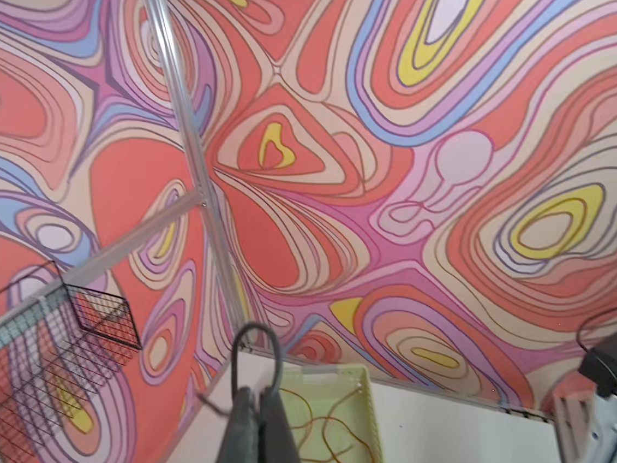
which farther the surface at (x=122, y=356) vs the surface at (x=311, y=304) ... surface at (x=311, y=304)
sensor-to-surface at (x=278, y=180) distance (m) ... 0.828
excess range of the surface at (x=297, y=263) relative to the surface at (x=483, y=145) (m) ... 0.260
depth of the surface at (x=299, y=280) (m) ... 0.938
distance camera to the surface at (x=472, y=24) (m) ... 0.581
